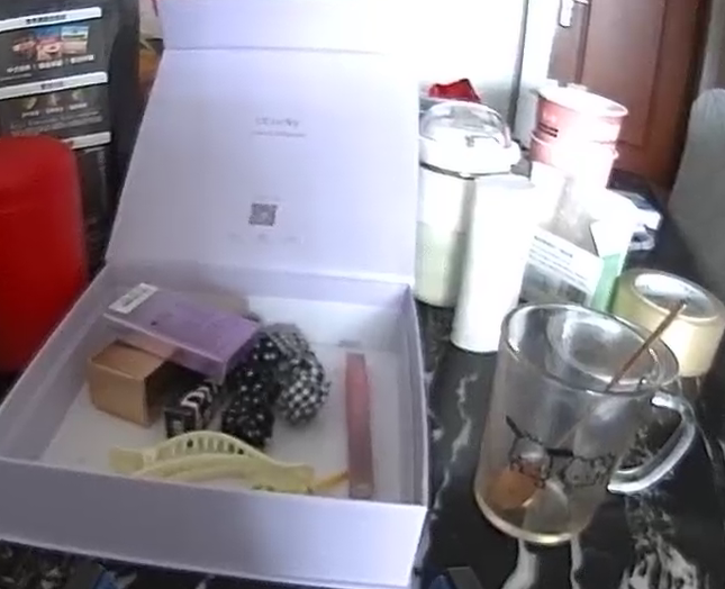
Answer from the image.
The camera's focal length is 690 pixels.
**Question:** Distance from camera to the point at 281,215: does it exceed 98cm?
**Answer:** No.

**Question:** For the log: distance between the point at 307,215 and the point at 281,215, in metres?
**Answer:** I'd say 0.019m.

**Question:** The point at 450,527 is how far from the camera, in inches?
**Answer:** The depth is 14.2in.

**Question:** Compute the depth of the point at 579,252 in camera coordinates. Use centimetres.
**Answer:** It's roughly 55.6cm from the lens.

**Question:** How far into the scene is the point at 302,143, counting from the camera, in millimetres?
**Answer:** Estimated at 532mm.

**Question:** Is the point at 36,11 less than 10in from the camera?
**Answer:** No.

